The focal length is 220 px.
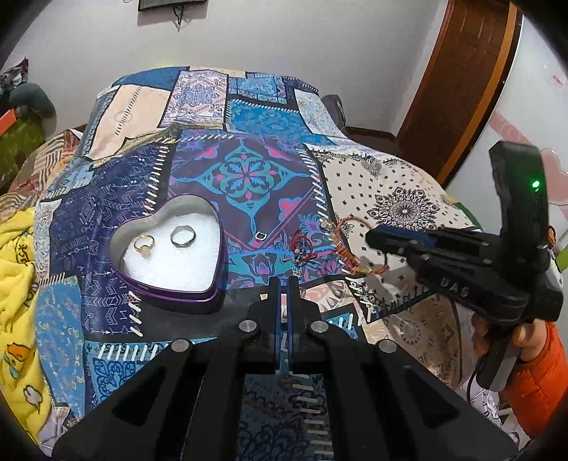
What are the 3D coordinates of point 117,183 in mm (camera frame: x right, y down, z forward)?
(-201, -54, 201)

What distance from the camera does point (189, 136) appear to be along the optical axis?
0.937ft

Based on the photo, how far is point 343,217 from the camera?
271mm

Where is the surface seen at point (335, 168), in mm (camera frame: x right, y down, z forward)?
(74, -87, 304)

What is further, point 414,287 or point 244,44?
point 244,44

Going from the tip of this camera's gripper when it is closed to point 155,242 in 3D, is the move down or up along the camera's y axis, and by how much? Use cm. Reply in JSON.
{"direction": "up", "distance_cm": 2.4}

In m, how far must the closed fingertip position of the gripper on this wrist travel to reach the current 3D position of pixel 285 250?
0.084

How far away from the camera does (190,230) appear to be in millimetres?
170

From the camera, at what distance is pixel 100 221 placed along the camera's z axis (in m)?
0.168

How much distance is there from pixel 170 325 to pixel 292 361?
11.5cm

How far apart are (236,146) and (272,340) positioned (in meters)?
0.263

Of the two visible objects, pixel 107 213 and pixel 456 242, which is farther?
pixel 107 213

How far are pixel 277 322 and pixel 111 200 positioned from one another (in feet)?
0.752

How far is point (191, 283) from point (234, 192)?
129mm

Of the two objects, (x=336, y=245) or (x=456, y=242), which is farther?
(x=336, y=245)

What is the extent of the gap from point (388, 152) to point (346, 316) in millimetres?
2040

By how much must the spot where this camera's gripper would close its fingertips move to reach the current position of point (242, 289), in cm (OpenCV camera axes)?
(-3.4, 1.5, 4.1)

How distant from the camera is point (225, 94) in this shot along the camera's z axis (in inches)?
21.22

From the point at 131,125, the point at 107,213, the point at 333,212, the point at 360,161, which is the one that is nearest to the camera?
the point at 107,213

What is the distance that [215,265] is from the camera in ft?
0.479

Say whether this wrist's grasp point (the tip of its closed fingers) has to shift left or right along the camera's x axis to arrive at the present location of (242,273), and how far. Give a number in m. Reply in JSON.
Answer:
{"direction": "left", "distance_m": 0.036}

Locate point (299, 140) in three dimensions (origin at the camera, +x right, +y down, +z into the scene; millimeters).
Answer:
(32, -202, 470)

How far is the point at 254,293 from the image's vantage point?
173 millimetres

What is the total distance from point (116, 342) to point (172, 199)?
13.7cm

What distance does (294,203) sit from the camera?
0.254 metres

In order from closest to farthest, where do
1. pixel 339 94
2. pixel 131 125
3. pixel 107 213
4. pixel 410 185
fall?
pixel 107 213 < pixel 410 185 < pixel 131 125 < pixel 339 94

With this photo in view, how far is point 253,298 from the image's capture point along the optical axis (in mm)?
169
